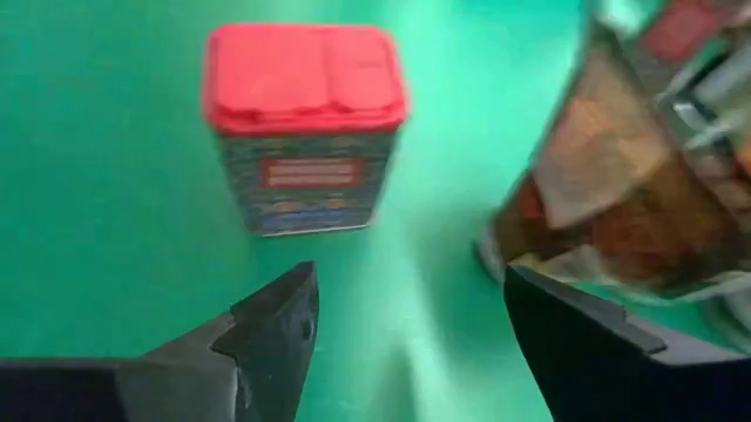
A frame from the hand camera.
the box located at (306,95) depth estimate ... 4.6 in
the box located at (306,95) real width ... 2.2 in
